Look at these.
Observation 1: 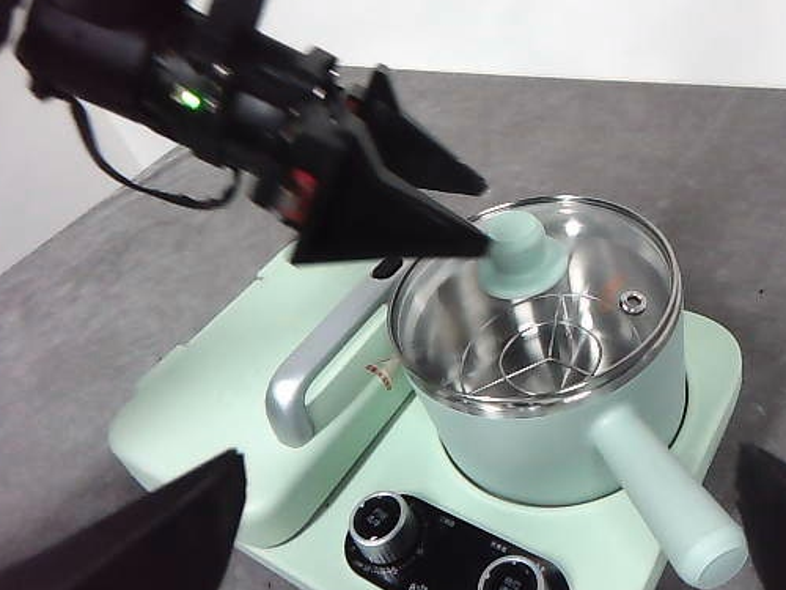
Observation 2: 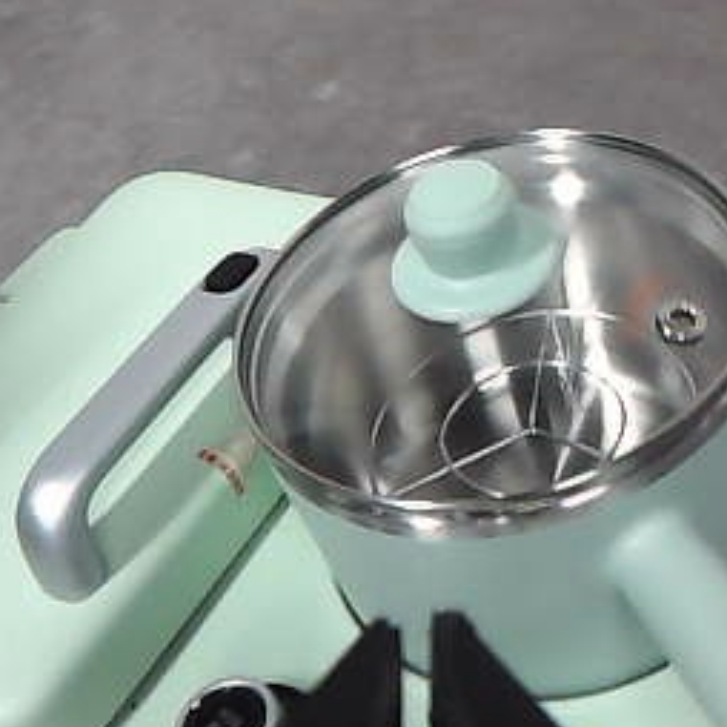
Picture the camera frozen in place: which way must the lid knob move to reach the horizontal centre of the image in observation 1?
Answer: left
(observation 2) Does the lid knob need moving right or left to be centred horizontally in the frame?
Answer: left
